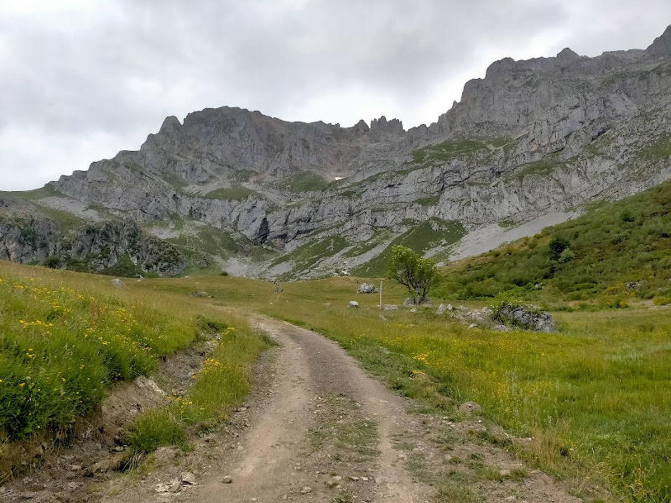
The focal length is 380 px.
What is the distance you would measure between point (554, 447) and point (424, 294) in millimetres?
52794

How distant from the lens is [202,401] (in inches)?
393

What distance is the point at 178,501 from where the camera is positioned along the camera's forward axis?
19.1 ft

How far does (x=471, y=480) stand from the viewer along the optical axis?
6797 mm

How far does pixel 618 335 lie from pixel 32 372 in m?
27.9

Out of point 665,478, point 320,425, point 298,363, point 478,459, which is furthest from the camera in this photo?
point 298,363

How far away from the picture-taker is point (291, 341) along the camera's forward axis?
81.4ft

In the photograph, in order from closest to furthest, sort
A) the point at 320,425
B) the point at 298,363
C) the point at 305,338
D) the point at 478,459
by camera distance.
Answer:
the point at 478,459, the point at 320,425, the point at 298,363, the point at 305,338

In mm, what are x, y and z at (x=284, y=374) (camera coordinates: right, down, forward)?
(-2107, 5078, 15484)

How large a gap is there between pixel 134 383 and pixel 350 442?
5.50 metres

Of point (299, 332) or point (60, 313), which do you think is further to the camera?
point (299, 332)

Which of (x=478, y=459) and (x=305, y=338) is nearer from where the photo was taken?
(x=478, y=459)

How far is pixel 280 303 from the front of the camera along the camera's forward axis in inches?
2446

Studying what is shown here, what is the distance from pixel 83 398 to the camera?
6.99 metres

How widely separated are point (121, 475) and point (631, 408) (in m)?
11.6

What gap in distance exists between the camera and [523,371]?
1473 cm

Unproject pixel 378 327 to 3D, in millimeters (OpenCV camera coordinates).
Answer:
(3452, 6036, 29953)

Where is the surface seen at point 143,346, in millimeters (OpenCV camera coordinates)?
(-5929, 2952, 11641)

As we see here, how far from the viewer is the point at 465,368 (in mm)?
15219

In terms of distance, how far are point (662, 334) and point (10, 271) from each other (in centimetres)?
3207

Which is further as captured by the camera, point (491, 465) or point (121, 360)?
point (121, 360)

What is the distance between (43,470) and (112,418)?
1.82 metres

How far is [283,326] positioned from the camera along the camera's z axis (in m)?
33.9
